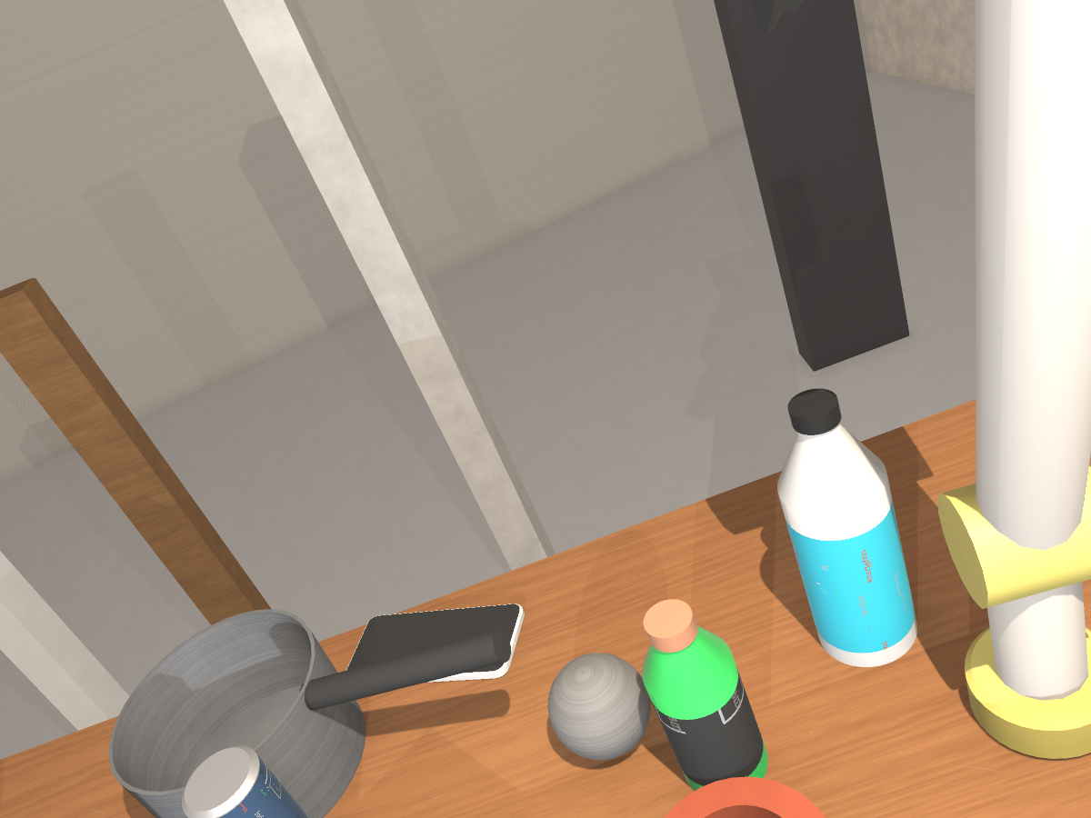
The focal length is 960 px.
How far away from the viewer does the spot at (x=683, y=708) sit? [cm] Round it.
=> 57 cm.
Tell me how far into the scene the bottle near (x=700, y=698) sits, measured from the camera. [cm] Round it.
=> 57 cm.
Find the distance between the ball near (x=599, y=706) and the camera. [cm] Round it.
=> 64 cm.
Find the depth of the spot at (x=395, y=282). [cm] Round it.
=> 174 cm.
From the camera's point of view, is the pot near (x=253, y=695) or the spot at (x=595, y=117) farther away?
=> The spot at (x=595, y=117).
